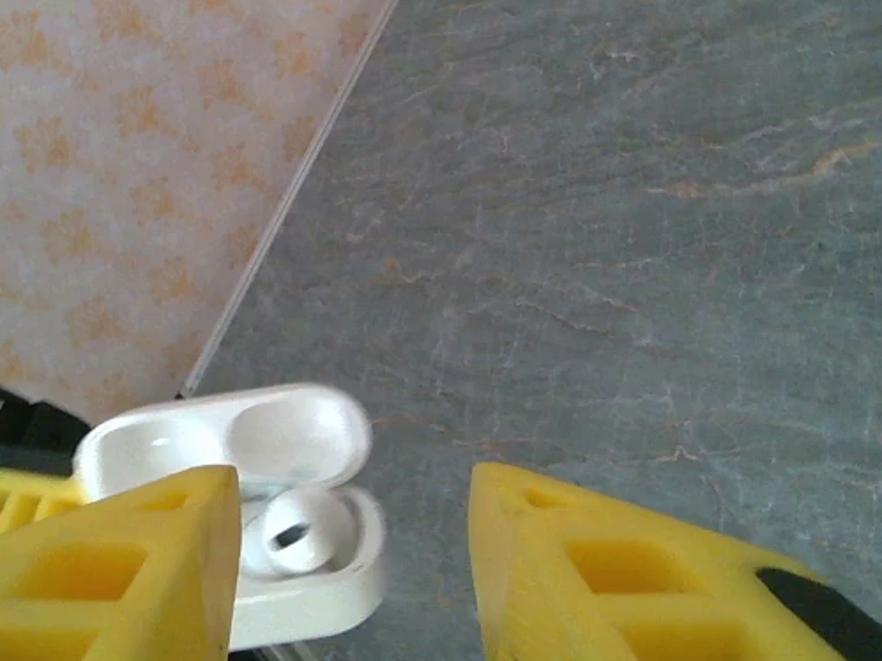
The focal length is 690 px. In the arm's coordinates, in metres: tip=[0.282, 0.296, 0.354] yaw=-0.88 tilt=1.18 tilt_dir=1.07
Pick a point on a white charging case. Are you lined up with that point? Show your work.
White charging case: at (310, 603)
Where the gripper would land, going straight down: (859, 627)
Error right in the image ≈ -0.043 m
Error up in the image ≈ -0.008 m (measured in the arm's xy plane; from this camera angle, the point appears above the landing spot)
Image right, in the arm's axes = (cos(yaw), sin(yaw)) = (cos(-0.88), sin(-0.88)) = (0.637, -0.771)
Image up, in the arm's axes = (-sin(yaw), cos(yaw)) = (0.771, 0.637)
Move = error right · image right + error up · image up = -0.043 · (0.637, -0.771) + (-0.008) · (0.771, 0.637) = (-0.034, 0.028) m
Target = tip + move = (0.282, 0.296) + (-0.034, 0.028) = (0.248, 0.324) m
Distance to move = √((-0.034)² + 0.028²) = 0.044 m
Lined up (within 0.02 m)? 0.044 ≥ 0.02, so no
